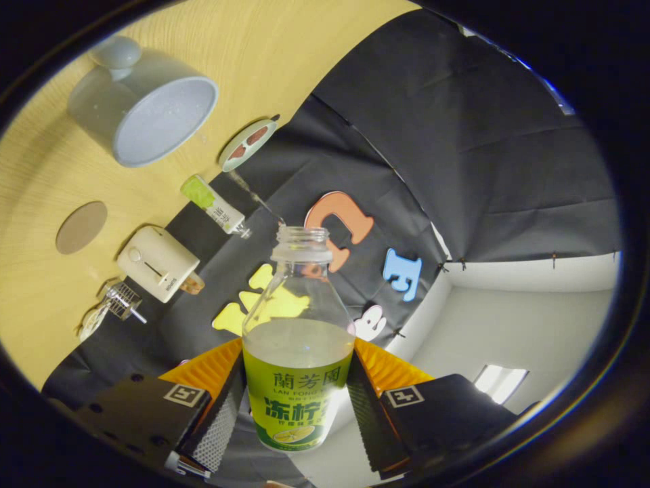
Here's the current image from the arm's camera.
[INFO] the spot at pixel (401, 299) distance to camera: 1.239 metres.
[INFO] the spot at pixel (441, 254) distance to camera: 1.370 metres.
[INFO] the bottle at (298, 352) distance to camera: 0.093 metres.
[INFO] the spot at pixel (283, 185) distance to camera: 0.776 metres.
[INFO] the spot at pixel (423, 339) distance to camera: 1.439 metres.
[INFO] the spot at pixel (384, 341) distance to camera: 1.240 metres.
